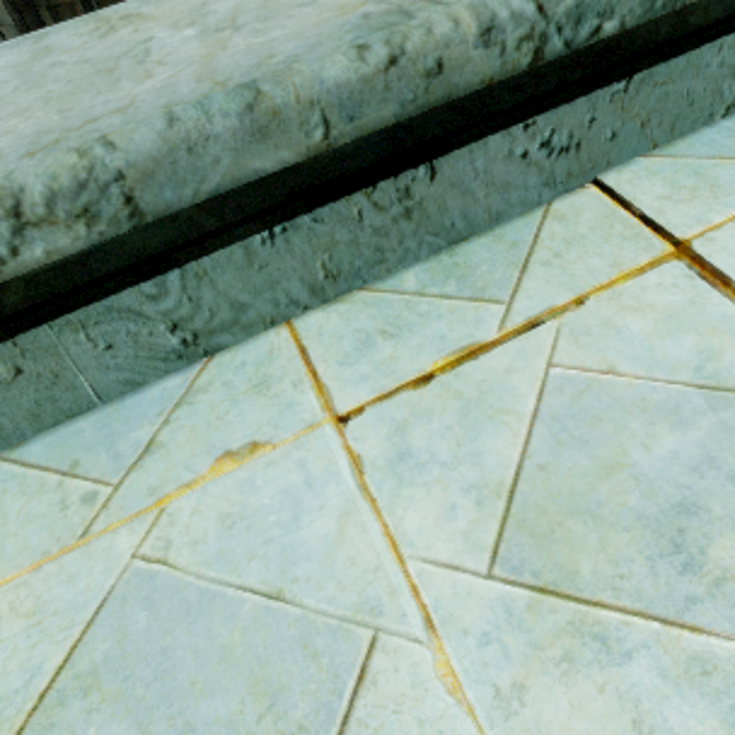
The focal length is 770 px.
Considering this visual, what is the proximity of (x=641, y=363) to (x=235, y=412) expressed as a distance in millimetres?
813

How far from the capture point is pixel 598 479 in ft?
4.30

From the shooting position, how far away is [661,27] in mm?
1584

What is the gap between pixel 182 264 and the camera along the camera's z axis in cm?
155

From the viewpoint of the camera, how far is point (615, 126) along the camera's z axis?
1.76m

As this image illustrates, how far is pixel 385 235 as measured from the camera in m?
1.73

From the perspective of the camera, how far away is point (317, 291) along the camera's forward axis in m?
1.77

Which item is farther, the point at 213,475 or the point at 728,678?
the point at 213,475

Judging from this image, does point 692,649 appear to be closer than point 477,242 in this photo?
Yes

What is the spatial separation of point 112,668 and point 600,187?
1399mm

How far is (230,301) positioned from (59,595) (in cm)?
62

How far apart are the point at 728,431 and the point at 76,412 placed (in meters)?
1.31

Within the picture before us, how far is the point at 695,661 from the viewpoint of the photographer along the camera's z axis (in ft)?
3.56

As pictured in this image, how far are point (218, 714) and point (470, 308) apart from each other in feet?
2.85

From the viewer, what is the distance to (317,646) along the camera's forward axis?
4.05 feet

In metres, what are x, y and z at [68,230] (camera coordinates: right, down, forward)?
(-0.50, -0.24, 1.37)

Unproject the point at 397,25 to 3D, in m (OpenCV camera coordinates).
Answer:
(0.06, -0.65, 1.39)

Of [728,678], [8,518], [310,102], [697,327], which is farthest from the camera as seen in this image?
[8,518]

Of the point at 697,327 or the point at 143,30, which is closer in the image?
the point at 697,327

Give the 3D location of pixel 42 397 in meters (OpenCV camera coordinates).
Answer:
(-0.65, 0.05, 1.70)

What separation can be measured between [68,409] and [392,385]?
69cm

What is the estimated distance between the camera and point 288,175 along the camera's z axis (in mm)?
1508

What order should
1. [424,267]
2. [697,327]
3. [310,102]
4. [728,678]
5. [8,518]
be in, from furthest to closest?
[424,267]
[8,518]
[697,327]
[310,102]
[728,678]
